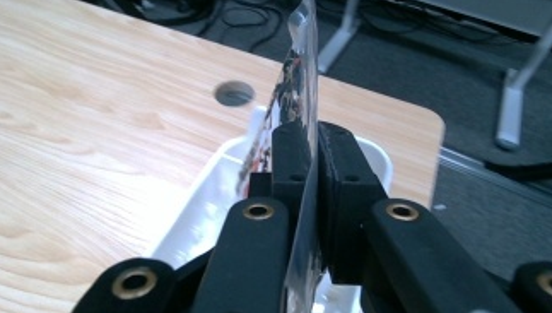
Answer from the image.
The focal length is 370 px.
### The tray at (205,199) — depth? [mm] Return JSON.
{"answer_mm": 328}

### Compute the depth of the point at (335,43) in camera coordinates. [mm] Return JSON.
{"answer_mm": 1562}

### camera distance: the point at (151,194) less than the point at (344,159)? Return JSON.
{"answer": false}

### Of the point at (484,31) and the point at (547,130), which one is farther from the camera? Return JSON.
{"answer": "point at (484,31)"}

### At what distance from the camera does the point at (50,296) appear? [mm] Return JSON.
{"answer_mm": 297}

### what is distance of the point at (463,35) to the camera
[mm] Return JSON.
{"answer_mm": 1725}

